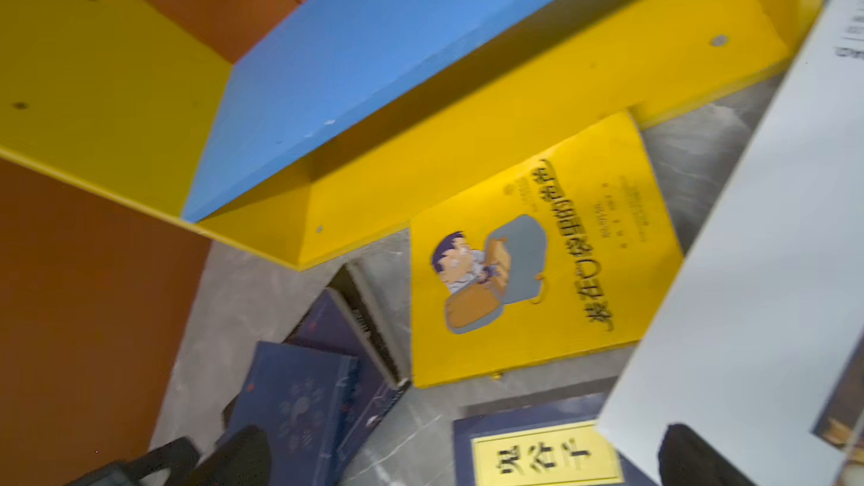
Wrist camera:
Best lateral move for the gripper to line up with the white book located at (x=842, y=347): right.
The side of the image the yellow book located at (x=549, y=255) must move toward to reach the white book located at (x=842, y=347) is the right.
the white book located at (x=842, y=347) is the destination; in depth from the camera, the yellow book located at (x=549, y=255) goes closer
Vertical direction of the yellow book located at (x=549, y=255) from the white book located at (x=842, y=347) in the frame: up
